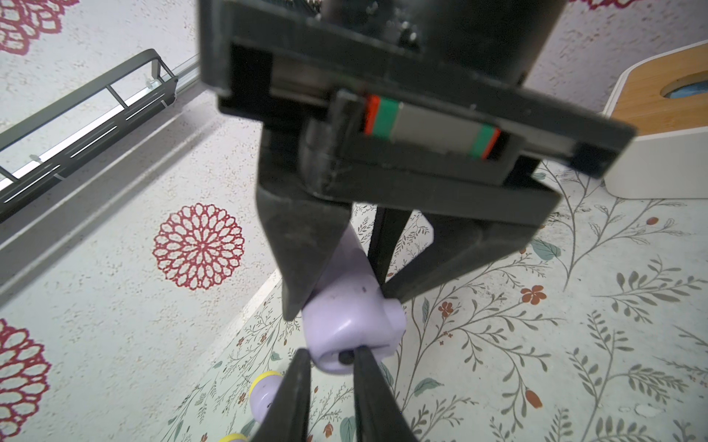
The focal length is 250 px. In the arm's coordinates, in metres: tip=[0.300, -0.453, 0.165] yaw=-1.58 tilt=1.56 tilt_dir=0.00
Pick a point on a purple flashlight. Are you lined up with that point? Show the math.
Purple flashlight: at (344, 317)
Spot straight below the gripper: (337, 358)
Gap right in the image ~ 0.014 m
Gap up in the image ~ 0.001 m
Image right, in the arm's axes = (cos(yaw), sin(yaw)) = (cos(-1.58), sin(-1.58)) = (-0.009, -1.000)
Image up, in the arm's axes = (-sin(yaw), cos(yaw)) = (1.000, -0.009)
Move = gap right * image right + gap up * image up = 0.014 * (-0.009, -1.000) + 0.001 * (1.000, -0.009) = (0.001, -0.014) m
Target = tip + move = (0.300, -0.453) + (0.001, -0.014) = (0.301, -0.467) m
Length of the move = sqrt(0.001**2 + (-0.014)**2) = 0.014 m
Lined up (within 0.02 m)? 0.014 < 0.02, so yes
